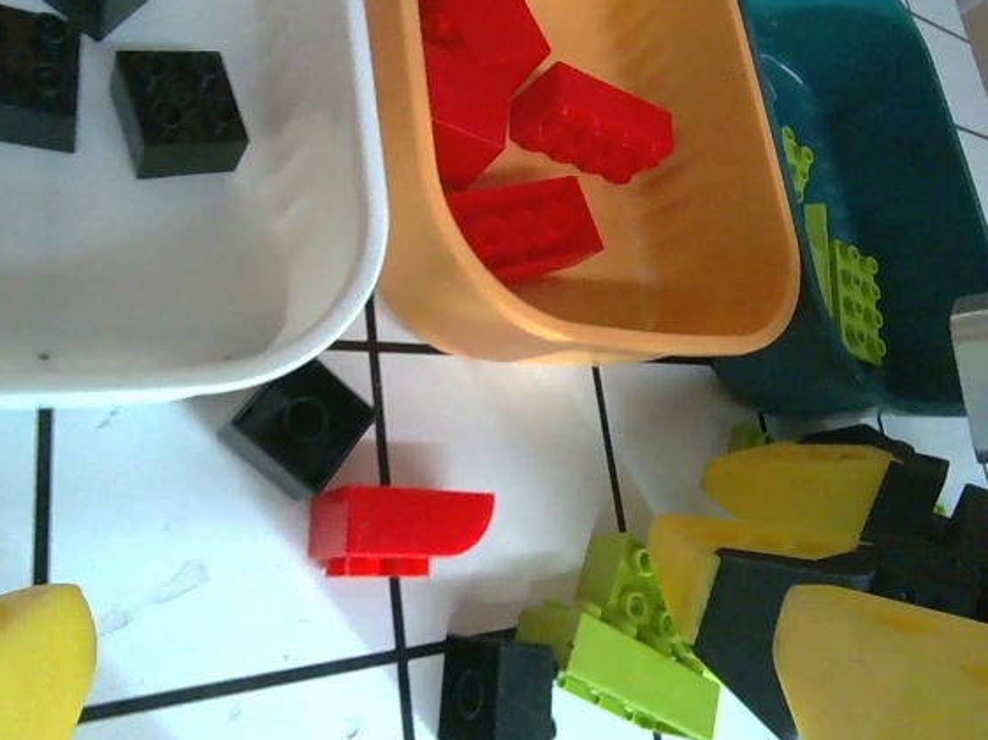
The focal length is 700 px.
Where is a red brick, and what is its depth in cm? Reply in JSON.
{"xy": [399, 529], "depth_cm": 19.2}
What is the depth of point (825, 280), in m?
0.348
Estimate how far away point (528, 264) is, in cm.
25.2
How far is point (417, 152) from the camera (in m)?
0.187
